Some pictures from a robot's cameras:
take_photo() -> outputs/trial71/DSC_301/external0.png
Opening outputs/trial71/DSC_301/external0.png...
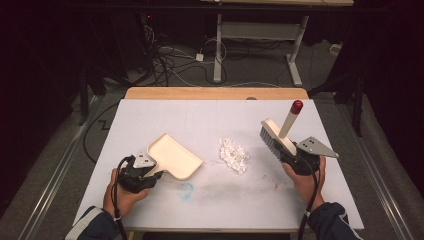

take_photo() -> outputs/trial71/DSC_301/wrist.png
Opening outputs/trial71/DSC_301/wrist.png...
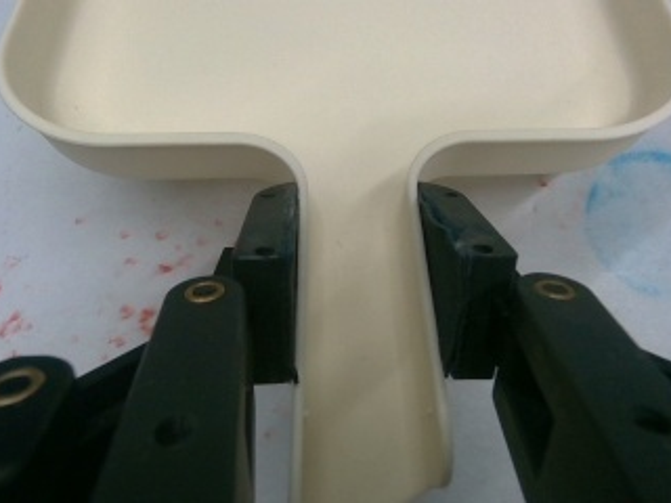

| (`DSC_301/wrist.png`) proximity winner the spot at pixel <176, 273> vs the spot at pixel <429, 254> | The spot at pixel <429, 254> |
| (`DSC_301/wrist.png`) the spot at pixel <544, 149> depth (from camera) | 10.2 centimetres |
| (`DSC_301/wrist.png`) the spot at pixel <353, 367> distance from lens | 9.8 centimetres |
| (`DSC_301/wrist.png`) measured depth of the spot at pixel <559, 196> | 14.3 centimetres |
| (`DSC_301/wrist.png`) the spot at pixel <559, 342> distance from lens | 6.2 centimetres |
